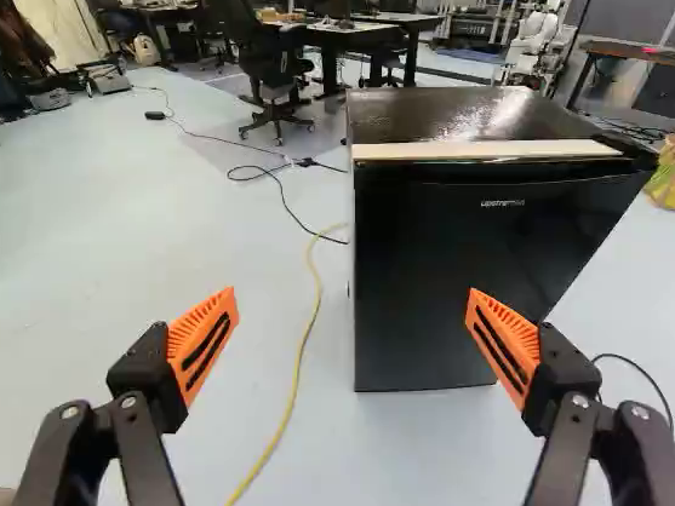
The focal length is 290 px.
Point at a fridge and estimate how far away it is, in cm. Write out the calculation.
Position in the image: (474, 265)
Edge pixels: (352, 241), (609, 234)
Size in the image = sqrt((609 - 352)^2 + (241 - 234)^2) = 257 px
Real size ≈ 45.1 cm
Distance = focal length * real size / size in the image = 290 * 45.1 / 257 = 50.9 cm
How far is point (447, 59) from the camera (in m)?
5.034
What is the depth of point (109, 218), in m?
1.601
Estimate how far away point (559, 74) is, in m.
2.721
